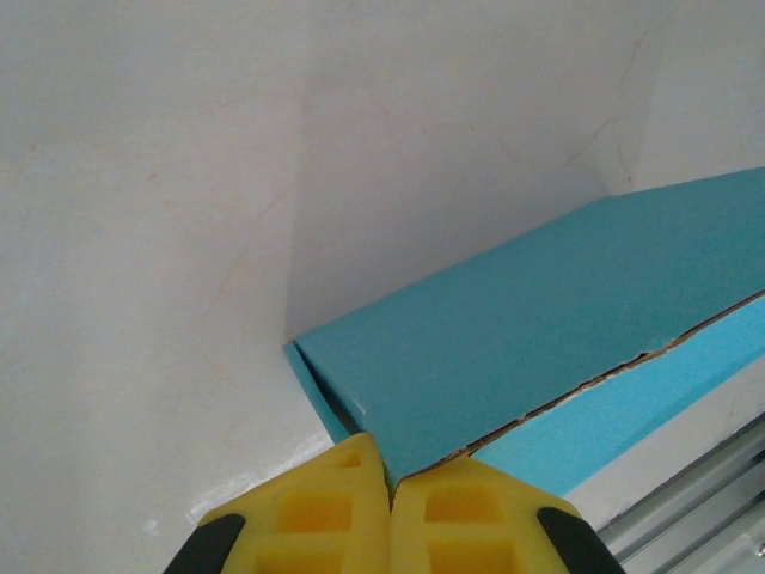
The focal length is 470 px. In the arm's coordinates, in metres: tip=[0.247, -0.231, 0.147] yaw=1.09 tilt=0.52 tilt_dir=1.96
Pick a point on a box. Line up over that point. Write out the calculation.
Box: pixel (606, 289)
Spot straight below the gripper: (320, 380)
Error right in the image ≈ 0.070 m
Error up in the image ≈ 0.031 m
Image right, in the arm's axes = (cos(yaw), sin(yaw)) = (cos(1.09), sin(1.09)) = (0.462, 0.887)
Image up, in the arm's axes = (-sin(yaw), cos(yaw)) = (-0.887, 0.462)
Move = error right × image right + error up × image up = 0.070 × (0.462, 0.887) + 0.031 × (-0.887, 0.462) = (0.005, 0.076) m
Goal = tip + move = (0.247, -0.231) + (0.005, 0.076) = (0.252, -0.155) m
Length of the move = √(0.005² + 0.076²) = 0.076 m
Already lined up (within 0.02 m)? 0.076 ≥ 0.02, so no
